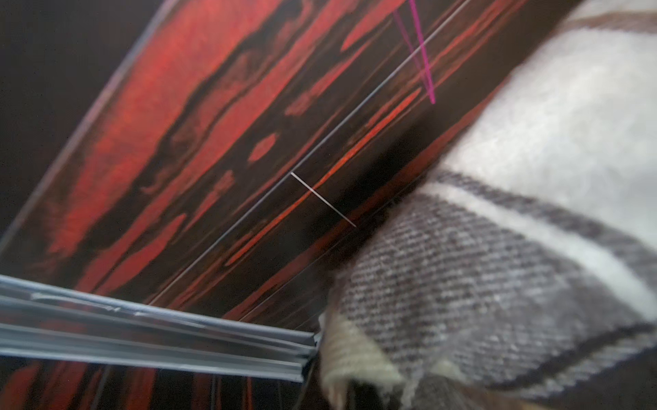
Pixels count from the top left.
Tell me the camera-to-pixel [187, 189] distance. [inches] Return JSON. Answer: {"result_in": 7.0}
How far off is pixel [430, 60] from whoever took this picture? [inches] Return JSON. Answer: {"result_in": 6.6}
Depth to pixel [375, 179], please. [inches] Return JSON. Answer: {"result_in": 8.9}
